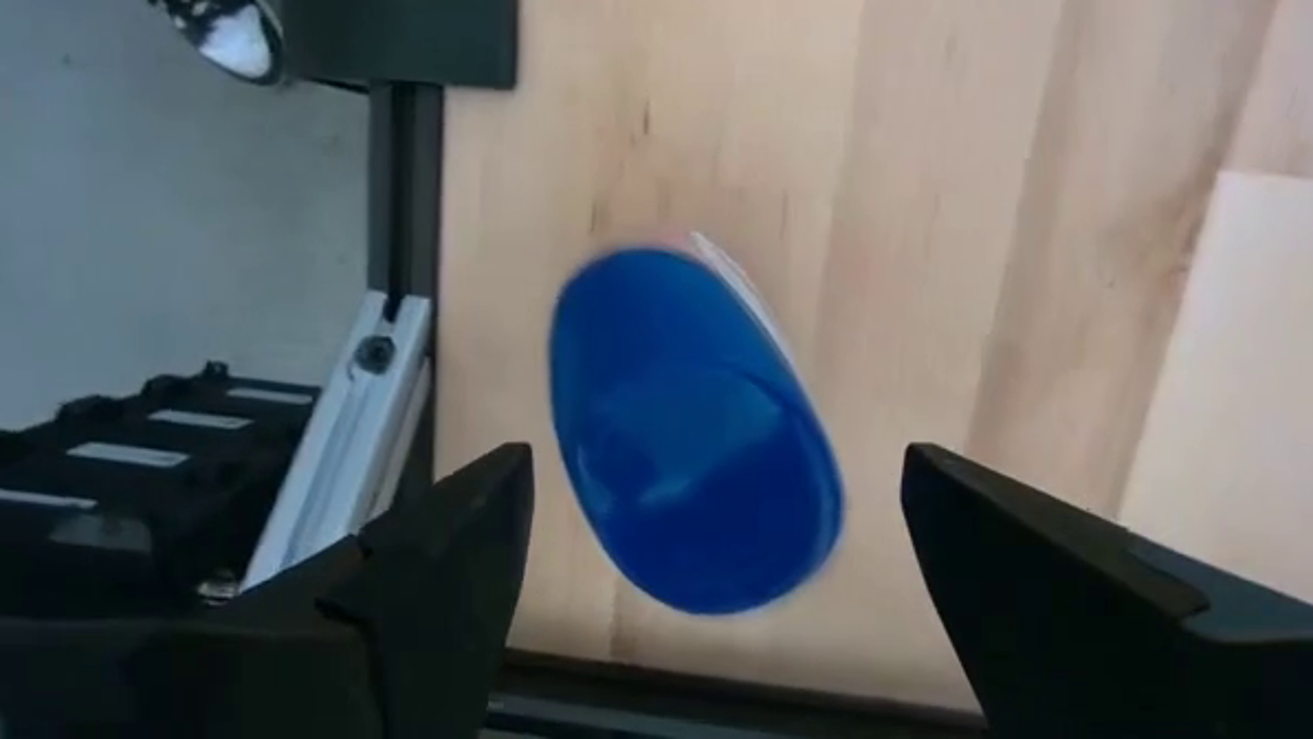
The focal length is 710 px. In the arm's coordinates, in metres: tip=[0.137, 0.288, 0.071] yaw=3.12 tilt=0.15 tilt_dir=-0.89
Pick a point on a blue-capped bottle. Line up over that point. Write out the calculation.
Blue-capped bottle: at (698, 465)
Spot straight below the gripper: (726, 471)
Offset right in the picture ≈ -0.005 m
Offset up in the picture ≈ 0.001 m
Picture right, in the arm's axes = (cos(yaw), sin(yaw)) = (cos(3.12), sin(3.12)) = (-1.000, 0.022)
Picture up, in the arm's axes = (-sin(yaw), cos(yaw)) = (-0.022, -1.000)
Move = offset right × picture right + offset up × picture up = -0.005 × (-1.000, 0.022) + 0.001 × (-0.022, -1.000) = (0.005, -0.001) m
New position = tip + move = (0.137, 0.288) + (0.005, -0.001) = (0.142, 0.287) m
Length of the move = √(0.005² + (-0.001)²) = 0.005 m
Lined up before the move (within 0.02 m)? 0.005 < 0.02, so yes
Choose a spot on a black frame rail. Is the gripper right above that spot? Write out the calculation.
Black frame rail: at (407, 234)
Spot straight below the gripper: (726, 471)
Offset right in the picture ≈ -0.088 m
Offset up in the picture ≈ 0.029 m
Picture right, in the arm's axes = (cos(yaw), sin(yaw)) = (cos(3.12), sin(3.12)) = (-1.000, 0.022)
Picture up, in the arm's axes = (-sin(yaw), cos(yaw)) = (-0.022, -1.000)
Move = offset right × picture right + offset up × picture up = -0.088 × (-1.000, 0.022) + 0.029 × (-0.022, -1.000) = (0.087, -0.031) m
New position = tip + move = (0.137, 0.288) + (0.087, -0.031) = (0.224, 0.257) m
Length of the move = √(0.087² + (-0.031)²) = 0.092 m
Lined up (within 0.02 m)? 0.092 ≥ 0.02, so no
